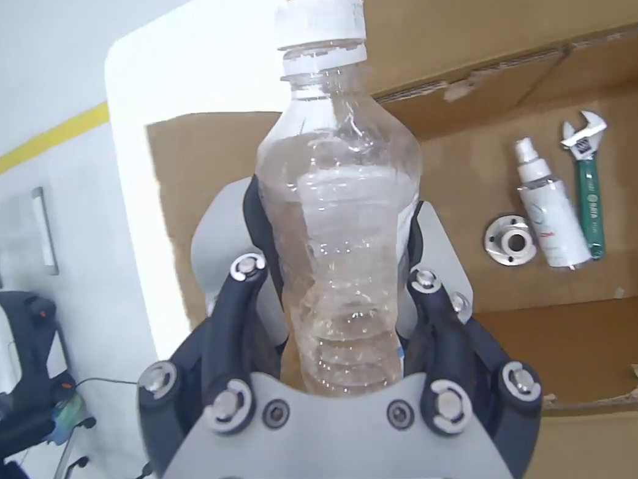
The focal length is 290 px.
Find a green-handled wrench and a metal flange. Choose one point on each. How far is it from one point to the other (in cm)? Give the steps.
Green-handled wrench: pixel (587, 187), depth: about 29.0 cm
Metal flange: pixel (509, 246), depth: about 31.2 cm
Offset across the image: about 9.4 cm
Depth offset = 31.2 - 29.0 = 2.2 cm
Total distance = sqrt(offset across the image^2 + depth offset^2) = sqrt(9.4^2 + 2.2^2) = 9.7 cm
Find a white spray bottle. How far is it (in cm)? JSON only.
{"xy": [549, 213], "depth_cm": 28.5}
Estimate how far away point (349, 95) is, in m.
0.102
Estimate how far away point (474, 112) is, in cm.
28.8
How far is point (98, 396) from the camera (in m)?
1.461
